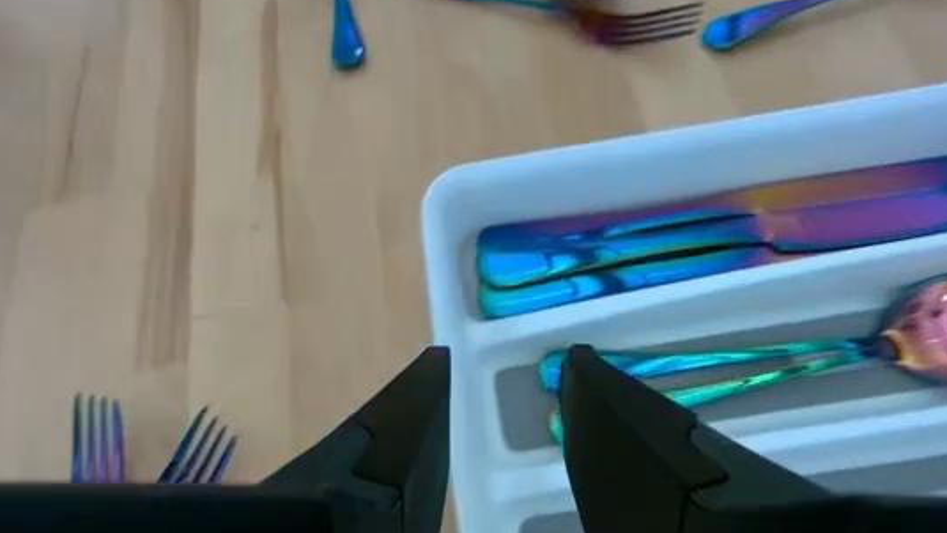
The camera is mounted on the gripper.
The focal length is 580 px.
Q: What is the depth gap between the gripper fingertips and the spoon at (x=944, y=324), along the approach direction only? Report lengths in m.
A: The spoon at (x=944, y=324): 0.099 m.
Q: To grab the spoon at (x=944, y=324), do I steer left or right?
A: Going by the photo, right.
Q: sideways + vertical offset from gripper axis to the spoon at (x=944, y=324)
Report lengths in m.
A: Move the gripper 0.176 m to the right and 0.041 m down.
